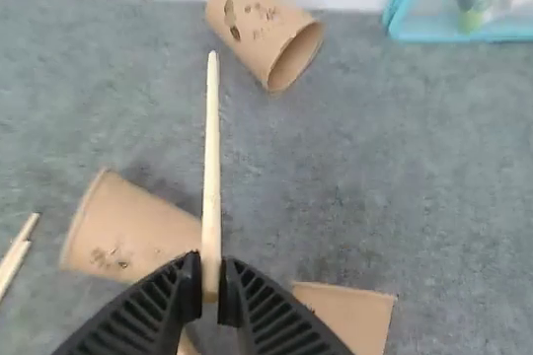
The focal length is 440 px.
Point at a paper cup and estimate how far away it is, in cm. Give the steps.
Position in the image: (273, 36)
Edges: (236, 54), (288, 2)
Size in pixels = √((288 - 236)² + (54 - 2)²) = 74 px
Physical size ≈ 5.9 cm
Depth = focal length × physical size / size in pixels = 440 × 5.9 / 74 = 35.1 cm
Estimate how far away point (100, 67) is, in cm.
38.9
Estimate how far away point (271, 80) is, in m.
0.411
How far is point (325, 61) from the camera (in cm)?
43.4
